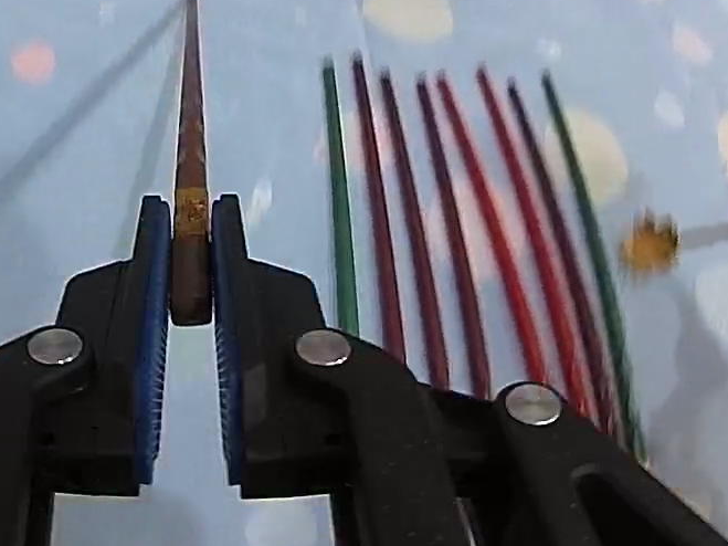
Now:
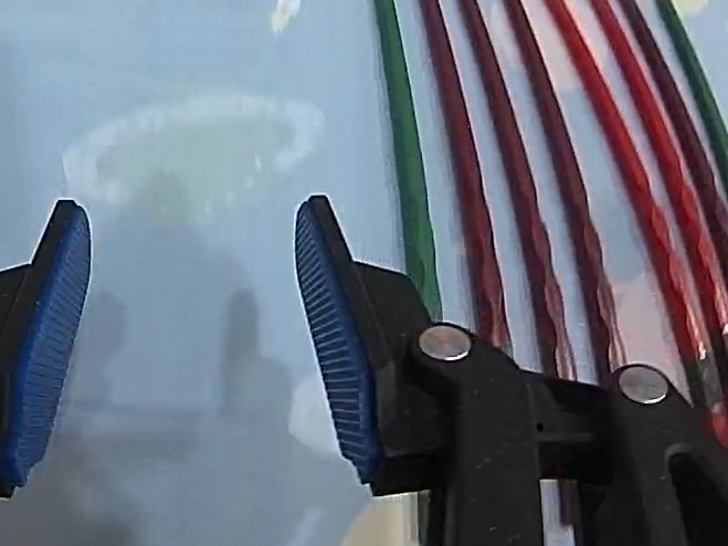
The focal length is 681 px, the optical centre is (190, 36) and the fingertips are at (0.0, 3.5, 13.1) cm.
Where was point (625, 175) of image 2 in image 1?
[527, 358]
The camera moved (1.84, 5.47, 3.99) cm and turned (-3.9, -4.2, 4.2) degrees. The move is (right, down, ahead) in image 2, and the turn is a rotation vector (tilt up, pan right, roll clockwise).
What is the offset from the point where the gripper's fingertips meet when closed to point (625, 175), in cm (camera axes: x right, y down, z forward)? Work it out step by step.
In image 1: (527, 358)
Lens distortion: too large to triangulate
Estimated depth ≈ 18.3 cm
Right of the camera ≈ 14.0 cm
Down from the camera ≈ 4.5 cm
Offset = (right, down, depth) - fingertips = (14.0, 4.5, 18.3) - (0.0, 3.5, 13.1) = (14.0, 1.0, 5.2) cm
Between the fingers? no
